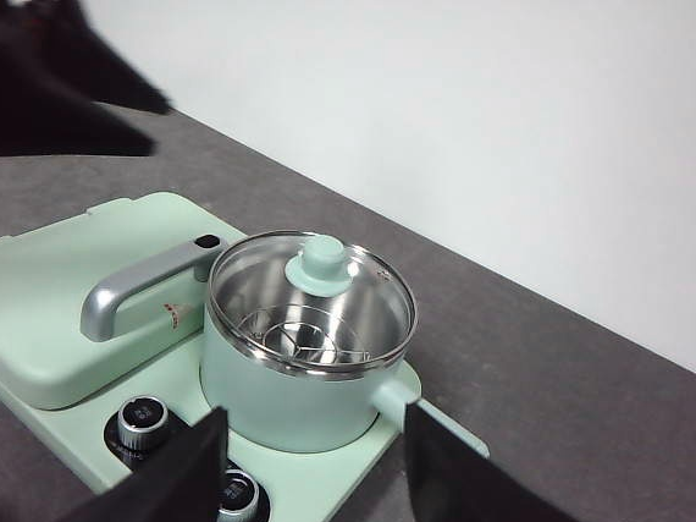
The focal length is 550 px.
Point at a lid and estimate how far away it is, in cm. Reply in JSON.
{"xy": [298, 323], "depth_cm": 45.5}
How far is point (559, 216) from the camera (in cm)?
69.4
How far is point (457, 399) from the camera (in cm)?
55.8
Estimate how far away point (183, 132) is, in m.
0.930
